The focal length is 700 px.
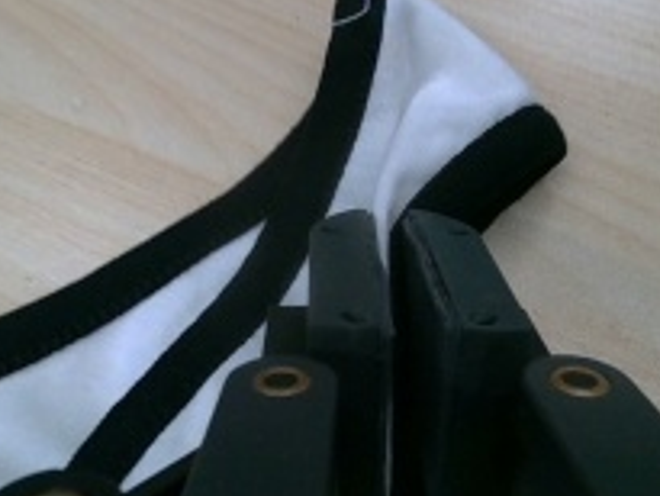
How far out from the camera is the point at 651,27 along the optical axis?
0.136 metres

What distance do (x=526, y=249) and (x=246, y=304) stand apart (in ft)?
0.162

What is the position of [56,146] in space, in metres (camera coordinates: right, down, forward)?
(-0.056, -0.021, 0.141)

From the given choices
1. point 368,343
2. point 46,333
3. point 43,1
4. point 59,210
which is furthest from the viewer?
point 43,1

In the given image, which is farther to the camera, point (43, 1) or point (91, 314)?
point (43, 1)

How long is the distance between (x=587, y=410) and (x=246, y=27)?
4.38 inches

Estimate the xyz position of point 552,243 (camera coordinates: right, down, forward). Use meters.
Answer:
(0.038, -0.001, 0.120)

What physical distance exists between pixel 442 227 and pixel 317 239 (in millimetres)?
17

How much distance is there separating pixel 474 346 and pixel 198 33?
104mm

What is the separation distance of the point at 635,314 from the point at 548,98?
0.144ft

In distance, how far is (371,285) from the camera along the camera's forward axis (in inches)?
3.24

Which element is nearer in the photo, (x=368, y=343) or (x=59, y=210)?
(x=368, y=343)

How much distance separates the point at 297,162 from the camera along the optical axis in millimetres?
115

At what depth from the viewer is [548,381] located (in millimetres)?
71

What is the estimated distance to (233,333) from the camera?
3.92 inches

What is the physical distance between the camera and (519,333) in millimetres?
73

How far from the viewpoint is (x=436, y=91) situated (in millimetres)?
115

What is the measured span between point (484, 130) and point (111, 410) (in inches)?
2.73

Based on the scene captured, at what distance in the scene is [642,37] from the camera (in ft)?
0.445

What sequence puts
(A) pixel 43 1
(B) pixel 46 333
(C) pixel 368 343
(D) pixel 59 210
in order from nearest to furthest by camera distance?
(C) pixel 368 343, (B) pixel 46 333, (D) pixel 59 210, (A) pixel 43 1

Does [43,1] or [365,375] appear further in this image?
[43,1]

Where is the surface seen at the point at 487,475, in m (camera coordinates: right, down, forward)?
(0.017, 0.025, 0.077)

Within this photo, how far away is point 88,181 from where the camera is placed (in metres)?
0.136
